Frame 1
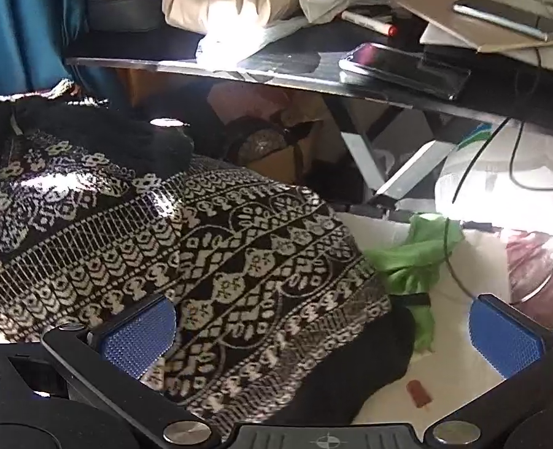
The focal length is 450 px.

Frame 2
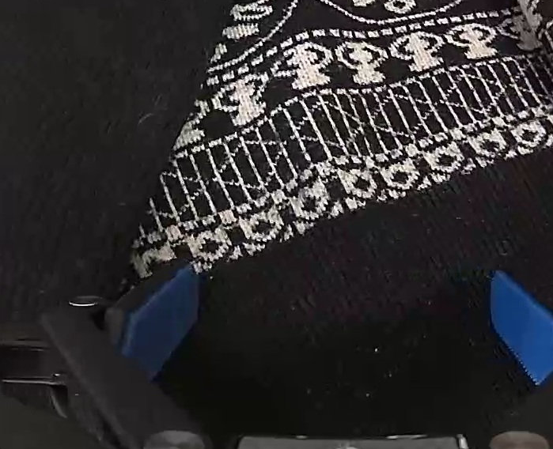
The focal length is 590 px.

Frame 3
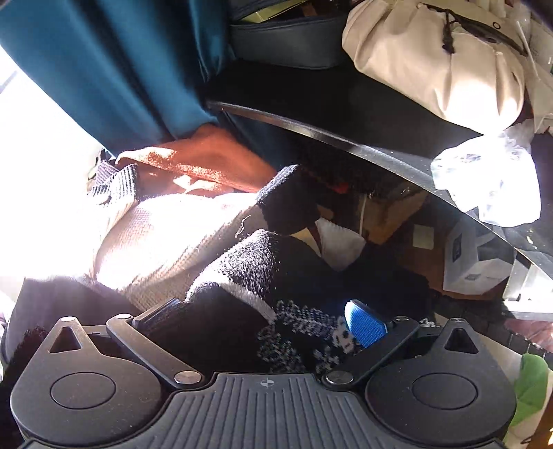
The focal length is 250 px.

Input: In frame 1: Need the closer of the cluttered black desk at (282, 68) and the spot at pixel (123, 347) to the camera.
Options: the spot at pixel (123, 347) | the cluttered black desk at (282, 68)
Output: the spot at pixel (123, 347)
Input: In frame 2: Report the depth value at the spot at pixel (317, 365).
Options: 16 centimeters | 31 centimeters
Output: 16 centimeters
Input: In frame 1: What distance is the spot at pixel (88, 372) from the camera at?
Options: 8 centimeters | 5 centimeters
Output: 8 centimeters
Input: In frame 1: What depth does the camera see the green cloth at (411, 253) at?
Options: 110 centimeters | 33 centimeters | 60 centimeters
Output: 60 centimeters
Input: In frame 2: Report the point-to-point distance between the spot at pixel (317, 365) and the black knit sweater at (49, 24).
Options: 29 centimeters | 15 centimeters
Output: 15 centimeters
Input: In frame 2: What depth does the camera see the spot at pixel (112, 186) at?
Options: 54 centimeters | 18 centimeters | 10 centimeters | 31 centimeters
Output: 18 centimeters
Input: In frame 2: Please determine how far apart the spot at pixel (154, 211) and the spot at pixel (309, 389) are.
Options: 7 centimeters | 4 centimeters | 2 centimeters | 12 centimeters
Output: 7 centimeters
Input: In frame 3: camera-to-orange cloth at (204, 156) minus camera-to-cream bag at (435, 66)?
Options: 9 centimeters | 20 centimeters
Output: 20 centimeters
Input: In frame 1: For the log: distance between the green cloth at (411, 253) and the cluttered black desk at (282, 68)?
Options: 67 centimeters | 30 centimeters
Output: 30 centimeters
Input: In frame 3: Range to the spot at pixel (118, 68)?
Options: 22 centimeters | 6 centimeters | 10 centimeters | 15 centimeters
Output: 22 centimeters
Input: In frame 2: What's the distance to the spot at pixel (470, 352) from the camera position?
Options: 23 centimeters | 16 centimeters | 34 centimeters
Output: 16 centimeters
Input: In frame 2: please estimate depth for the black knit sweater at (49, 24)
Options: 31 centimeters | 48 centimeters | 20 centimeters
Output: 20 centimeters
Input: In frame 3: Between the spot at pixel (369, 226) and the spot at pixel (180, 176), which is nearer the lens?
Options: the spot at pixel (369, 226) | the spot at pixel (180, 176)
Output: the spot at pixel (180, 176)
